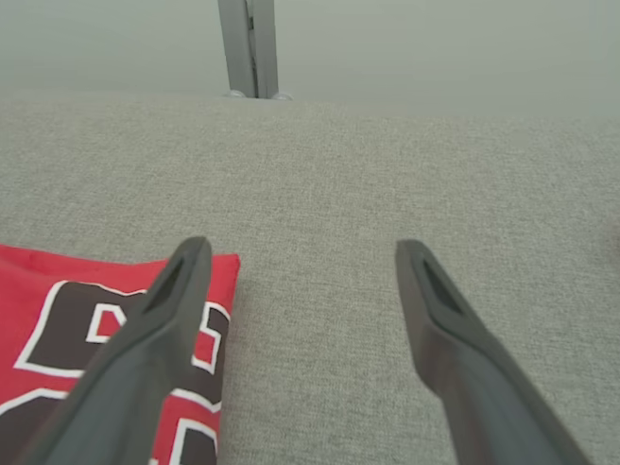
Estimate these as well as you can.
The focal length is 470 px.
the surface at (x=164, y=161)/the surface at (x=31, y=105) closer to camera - the surface at (x=164, y=161)
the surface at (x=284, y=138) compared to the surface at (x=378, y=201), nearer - the surface at (x=378, y=201)
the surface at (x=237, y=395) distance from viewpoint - 19.0 centimetres
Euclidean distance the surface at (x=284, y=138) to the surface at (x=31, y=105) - 24.2 centimetres
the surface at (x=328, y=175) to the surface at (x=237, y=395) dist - 15.5 centimetres
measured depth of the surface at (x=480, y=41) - 62.1 centimetres
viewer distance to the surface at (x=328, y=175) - 29.9 centimetres
